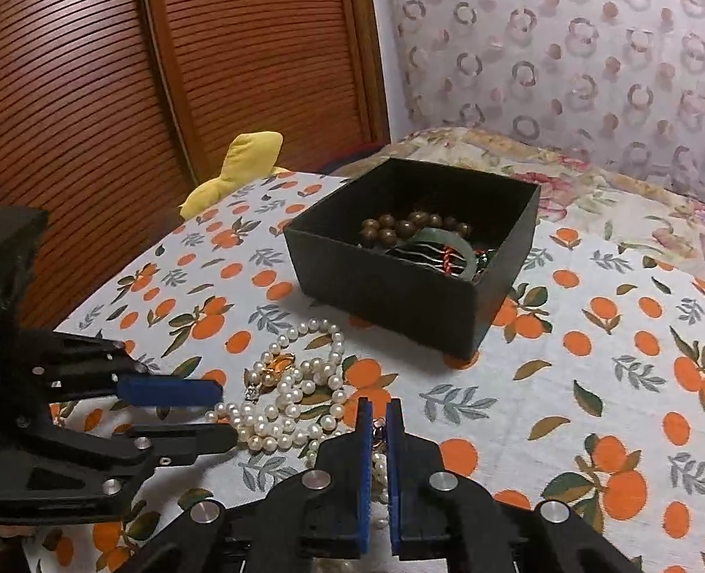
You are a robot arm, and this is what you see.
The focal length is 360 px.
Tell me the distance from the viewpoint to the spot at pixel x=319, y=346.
approx. 0.216 meters
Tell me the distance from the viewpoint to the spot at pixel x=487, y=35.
approx. 1.512 meters
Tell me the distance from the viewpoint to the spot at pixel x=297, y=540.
approx. 0.058 meters
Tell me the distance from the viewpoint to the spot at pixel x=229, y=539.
approx. 0.061 meters
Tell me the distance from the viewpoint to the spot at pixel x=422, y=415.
approx. 0.167 meters
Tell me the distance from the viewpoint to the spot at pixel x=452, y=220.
approx. 0.275 meters
